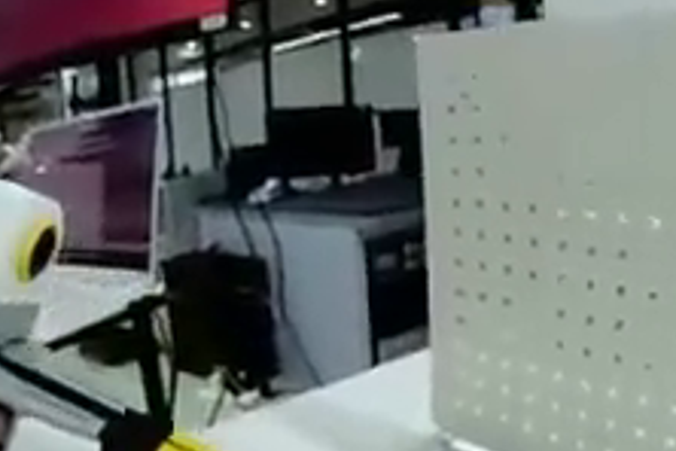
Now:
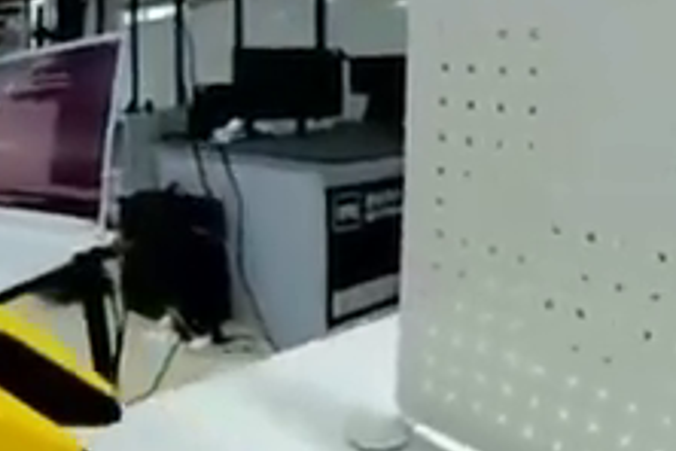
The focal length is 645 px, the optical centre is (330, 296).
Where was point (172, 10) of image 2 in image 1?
[202, 75]
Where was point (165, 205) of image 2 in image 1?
[209, 266]
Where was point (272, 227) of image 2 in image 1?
[313, 278]
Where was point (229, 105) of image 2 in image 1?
[265, 165]
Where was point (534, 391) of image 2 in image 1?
[565, 400]
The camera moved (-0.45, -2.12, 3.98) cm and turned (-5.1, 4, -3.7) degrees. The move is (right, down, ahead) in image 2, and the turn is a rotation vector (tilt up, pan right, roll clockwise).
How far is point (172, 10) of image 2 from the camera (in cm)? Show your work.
Match in image 1: (202, 75)
Lens distortion: too large to triangulate
Depth by eye ≈ 557.9 cm
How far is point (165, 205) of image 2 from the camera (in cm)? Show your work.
Match in image 1: (209, 266)
Lens distortion: small
Without the rotation = (209, 266) rotated by (5.1, -4, 3.7) degrees = (165, 198)
Disparity in y = 198 - 205 = -7 px, too small to triangulate
Depth by eye ≈ 262.3 cm
